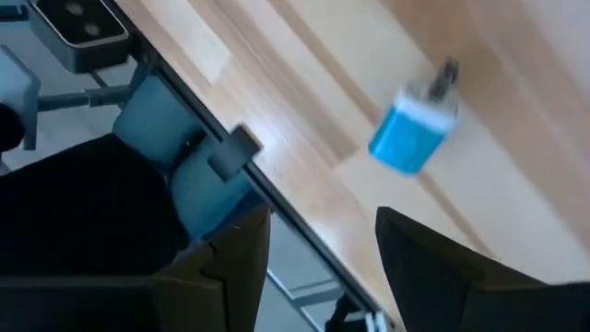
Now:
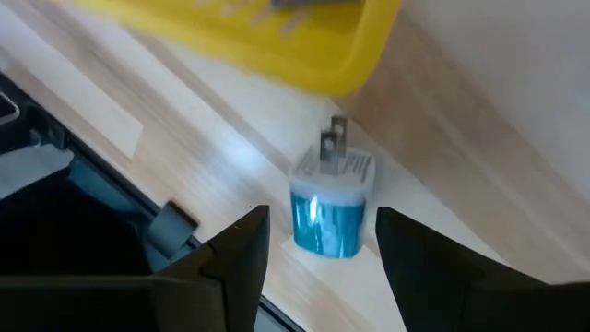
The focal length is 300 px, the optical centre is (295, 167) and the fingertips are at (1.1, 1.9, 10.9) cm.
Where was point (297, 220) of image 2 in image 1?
[384, 131]
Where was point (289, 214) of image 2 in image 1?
[358, 136]
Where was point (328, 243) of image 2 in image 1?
[401, 155]
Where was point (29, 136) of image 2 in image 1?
[126, 59]
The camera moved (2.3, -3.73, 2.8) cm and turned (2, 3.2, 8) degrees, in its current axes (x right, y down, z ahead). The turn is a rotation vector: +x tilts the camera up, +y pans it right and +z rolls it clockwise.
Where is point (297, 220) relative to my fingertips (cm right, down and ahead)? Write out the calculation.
Same point in image 1: (384, 131)
Lens distortion: small
Corrected for the turn = (384, 131) rotated by (-2, -3.2, -8) degrees = (361, 131)
Shift in y = 131 − 220 = -89 px
Pixels from centre = 131 − 167 = -36 px
Depth = (focal length × move down − pixels from centre × move ahead) / shift = (300 × (-3.73) − (-36) × 2.8) / (-89) = (-1119 − (-100.8)) / (-89) = -1018.2 / (-89) = 11.4 cm
Right of the camera = (x − centre x) × depth / focal length = (297 − 295) × 11.4 / 300 = 0.1 cm
Down from the camera = (y − centre y) × depth / focal length = (220 − 167) × 11.4 / 300 = 2.0 cm
Offset = (right, down, depth) − fingertips = (0.1, 2.0, 11.4) − (1.1, 1.9, 10.9) = (-1.0, 0.1, 0.5) cm
Between the fingers? yes
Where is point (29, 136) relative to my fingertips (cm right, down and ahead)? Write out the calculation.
Same point in image 1: (126, 59)
Lens distortion: small
Corrected for the turn = (126, 59) rotated by (-2, -3.2, -8) degrees = (92, 93)
Shift in x = 92 − 29 = 63 px
Pixels from centre = 92 − 295 = -203 px
Depth = (focal length × move right − pixels from centre × move ahead) / shift = (300 × 2.3 − (-203) × 2.8) / 63 = (690 − (-568.4)) / 63 = 1258.4 / 63 = 20.0 cm
Right of the camera ≈ -18.0 cm
Down from the camera ≈ -2.1 cm
Offset = (right, down, depth) − fingertips = (-18.0, -2.1, 20.0) − (1.1, 1.9, 10.9) = (-19.1, -4.0, 9.1) cm
Between the fingers? no
